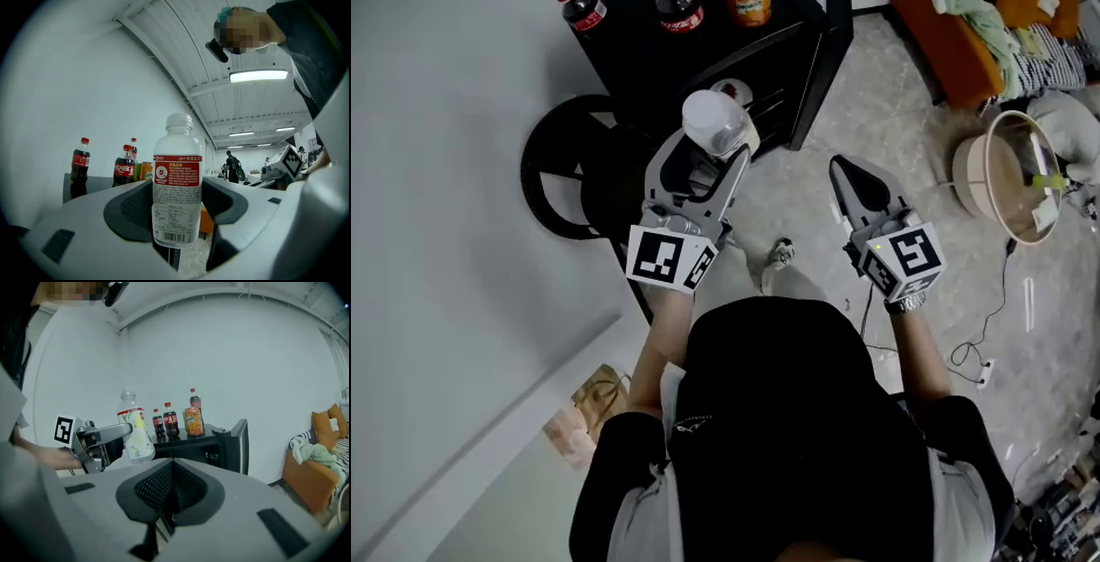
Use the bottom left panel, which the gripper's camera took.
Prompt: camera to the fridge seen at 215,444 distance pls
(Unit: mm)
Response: roughly 331 millimetres

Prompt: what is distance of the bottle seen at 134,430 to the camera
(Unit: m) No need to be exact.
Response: roughly 0.18 metres

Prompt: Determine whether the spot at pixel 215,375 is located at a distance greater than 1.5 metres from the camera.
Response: no

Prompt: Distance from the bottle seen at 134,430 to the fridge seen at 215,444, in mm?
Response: roughly 297 millimetres

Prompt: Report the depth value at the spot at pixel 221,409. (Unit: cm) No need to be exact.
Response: roughly 77 centimetres

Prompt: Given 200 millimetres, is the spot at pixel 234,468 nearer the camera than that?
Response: no

